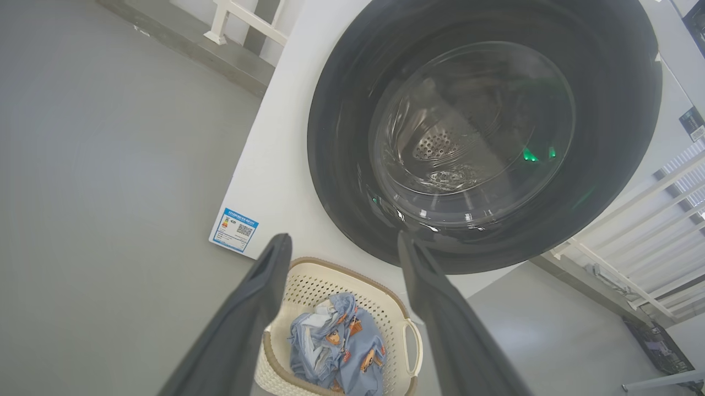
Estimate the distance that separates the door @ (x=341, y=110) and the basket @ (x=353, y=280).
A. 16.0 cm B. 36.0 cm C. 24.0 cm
B
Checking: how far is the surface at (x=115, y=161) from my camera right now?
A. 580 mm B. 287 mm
A
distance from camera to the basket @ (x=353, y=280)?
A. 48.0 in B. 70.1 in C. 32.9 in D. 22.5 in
D
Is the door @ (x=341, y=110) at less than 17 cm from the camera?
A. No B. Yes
A
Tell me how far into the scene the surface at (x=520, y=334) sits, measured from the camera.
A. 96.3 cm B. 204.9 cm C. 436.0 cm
A
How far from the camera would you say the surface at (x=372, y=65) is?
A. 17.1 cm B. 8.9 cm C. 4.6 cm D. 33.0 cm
D
